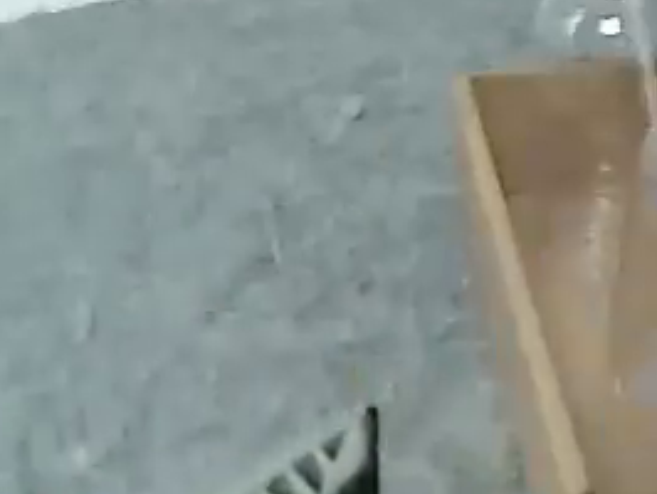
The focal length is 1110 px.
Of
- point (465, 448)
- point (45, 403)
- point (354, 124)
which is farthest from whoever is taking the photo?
point (354, 124)

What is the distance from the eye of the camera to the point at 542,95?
14.64 inches

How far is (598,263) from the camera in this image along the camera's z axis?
0.37m

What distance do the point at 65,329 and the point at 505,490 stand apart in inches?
6.62

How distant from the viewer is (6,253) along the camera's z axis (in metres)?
0.43

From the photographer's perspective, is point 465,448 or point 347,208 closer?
point 465,448

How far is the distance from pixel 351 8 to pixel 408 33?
0.106 ft

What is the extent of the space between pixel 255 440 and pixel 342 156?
0.444 ft

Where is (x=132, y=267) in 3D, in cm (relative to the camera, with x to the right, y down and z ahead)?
(-6.9, 0.8, 41.5)

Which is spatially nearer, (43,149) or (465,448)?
(465,448)

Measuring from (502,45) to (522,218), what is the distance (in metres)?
0.12

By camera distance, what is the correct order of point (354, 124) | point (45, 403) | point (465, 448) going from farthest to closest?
point (354, 124)
point (45, 403)
point (465, 448)

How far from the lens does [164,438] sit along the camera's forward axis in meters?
0.36

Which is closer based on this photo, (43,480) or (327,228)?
(43,480)

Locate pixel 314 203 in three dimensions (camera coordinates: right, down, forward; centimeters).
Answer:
(-0.5, -1.6, 42.7)

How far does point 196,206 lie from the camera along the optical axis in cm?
43.4

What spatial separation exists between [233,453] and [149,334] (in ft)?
0.20

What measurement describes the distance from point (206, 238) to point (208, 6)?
5.91 inches

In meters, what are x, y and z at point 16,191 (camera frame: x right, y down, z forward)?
(-0.117, -0.021, 0.450)

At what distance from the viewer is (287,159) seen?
44.7 cm

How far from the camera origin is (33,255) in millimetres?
424

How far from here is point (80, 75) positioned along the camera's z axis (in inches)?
19.63

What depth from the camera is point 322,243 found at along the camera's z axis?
0.41 meters
